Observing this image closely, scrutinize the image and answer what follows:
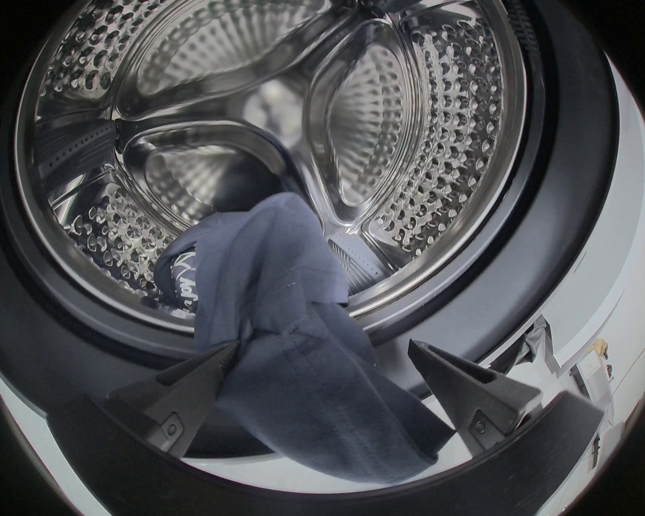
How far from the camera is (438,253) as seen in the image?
0.423ft

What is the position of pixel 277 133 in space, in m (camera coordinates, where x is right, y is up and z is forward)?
(-0.062, 0.171, 0.204)

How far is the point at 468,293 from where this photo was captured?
0.320 ft

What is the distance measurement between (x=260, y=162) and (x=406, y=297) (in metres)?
0.249

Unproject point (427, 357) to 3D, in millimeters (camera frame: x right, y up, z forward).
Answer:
(54, -52, 74)

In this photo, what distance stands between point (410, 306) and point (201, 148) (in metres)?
0.309

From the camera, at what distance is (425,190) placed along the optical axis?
0.259 m

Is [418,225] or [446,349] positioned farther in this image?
[418,225]

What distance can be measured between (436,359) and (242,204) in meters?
0.301

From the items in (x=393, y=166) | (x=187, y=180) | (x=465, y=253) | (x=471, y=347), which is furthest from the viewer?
(x=393, y=166)

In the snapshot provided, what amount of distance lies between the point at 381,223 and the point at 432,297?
0.759 feet

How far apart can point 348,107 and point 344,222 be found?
0.673 ft

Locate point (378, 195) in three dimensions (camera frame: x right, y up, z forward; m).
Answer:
(0.114, 0.126, 0.329)

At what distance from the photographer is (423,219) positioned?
0.845 ft

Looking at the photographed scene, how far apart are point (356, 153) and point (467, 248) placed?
246mm

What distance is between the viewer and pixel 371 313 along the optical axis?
0.409ft

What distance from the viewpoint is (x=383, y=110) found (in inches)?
9.71

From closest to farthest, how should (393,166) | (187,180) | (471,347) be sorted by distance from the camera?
(471,347)
(187,180)
(393,166)

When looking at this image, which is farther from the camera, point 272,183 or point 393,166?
point 393,166

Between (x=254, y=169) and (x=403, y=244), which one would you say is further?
(x=403, y=244)

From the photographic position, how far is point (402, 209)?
11.56 inches

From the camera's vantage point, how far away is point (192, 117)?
15.5cm

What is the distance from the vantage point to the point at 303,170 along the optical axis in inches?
9.81
